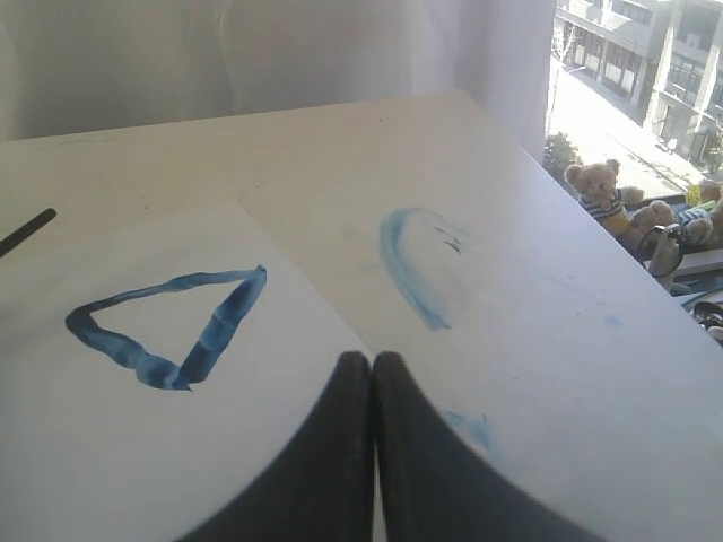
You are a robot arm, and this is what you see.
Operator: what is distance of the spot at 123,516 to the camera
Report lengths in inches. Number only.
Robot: 10.7
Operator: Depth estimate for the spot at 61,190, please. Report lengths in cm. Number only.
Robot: 56.4
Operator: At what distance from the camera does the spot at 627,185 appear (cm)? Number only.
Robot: 171.5
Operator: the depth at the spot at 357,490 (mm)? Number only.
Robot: 75
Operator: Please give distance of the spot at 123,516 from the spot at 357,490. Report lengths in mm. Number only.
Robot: 247
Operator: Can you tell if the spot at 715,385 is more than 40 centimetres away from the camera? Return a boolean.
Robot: False
